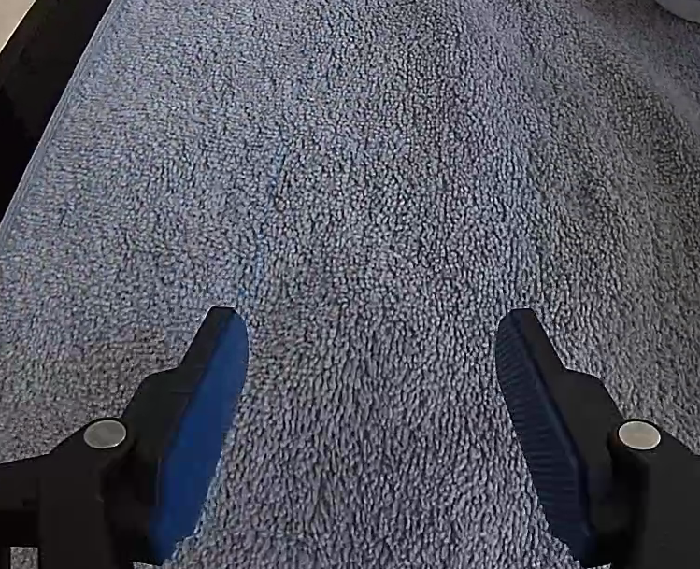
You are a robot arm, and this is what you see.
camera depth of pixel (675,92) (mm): 183
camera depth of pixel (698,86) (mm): 187
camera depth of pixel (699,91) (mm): 186
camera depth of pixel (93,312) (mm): 142
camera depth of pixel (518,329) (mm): 106
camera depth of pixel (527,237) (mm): 158
